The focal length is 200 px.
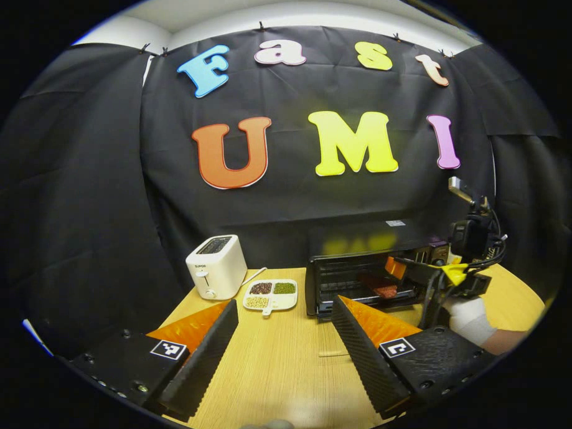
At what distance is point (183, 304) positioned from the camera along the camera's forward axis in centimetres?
48.1

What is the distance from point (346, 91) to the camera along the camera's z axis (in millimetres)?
634

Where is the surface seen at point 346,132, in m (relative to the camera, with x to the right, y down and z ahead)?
(0.229, -0.351, 0.671)

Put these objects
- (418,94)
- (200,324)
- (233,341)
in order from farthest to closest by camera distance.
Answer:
1. (418,94)
2. (233,341)
3. (200,324)

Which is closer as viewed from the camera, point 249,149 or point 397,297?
point 397,297

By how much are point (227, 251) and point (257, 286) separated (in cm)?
15.2

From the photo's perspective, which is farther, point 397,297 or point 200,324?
point 397,297

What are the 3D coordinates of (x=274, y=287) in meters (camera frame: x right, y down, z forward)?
(-0.033, 0.243, 0.542)

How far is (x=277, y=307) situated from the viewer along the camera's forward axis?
17.97 inches

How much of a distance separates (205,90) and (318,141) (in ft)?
1.775

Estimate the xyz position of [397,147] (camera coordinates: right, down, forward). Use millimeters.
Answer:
(449, -306, 671)

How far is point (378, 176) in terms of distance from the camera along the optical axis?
69.5cm

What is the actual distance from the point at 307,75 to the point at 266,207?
641 mm

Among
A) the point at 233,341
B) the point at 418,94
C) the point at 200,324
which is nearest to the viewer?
the point at 200,324

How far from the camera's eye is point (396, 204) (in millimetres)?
707

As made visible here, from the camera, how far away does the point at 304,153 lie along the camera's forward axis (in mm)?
690

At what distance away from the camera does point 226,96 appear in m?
0.640

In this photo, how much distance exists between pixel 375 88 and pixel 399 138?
0.896ft

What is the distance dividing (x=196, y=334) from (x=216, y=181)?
0.689 m

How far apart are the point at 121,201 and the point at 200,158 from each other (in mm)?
360

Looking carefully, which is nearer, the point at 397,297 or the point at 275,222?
the point at 397,297

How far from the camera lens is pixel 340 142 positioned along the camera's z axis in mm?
680

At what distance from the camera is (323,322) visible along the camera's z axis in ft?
1.322
